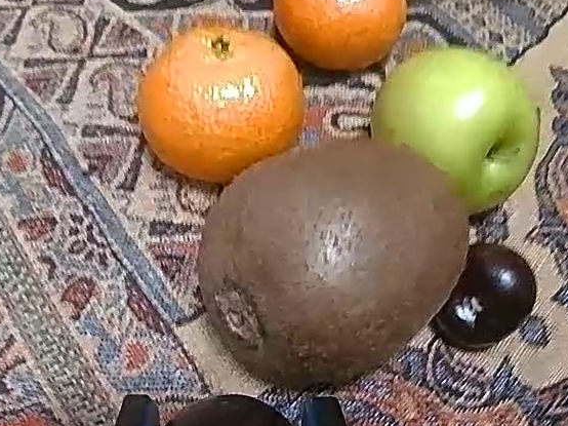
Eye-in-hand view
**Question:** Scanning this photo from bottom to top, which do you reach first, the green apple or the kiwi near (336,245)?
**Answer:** the kiwi

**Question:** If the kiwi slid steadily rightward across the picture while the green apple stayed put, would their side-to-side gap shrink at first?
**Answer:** yes

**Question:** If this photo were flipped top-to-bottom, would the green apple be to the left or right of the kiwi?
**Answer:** right

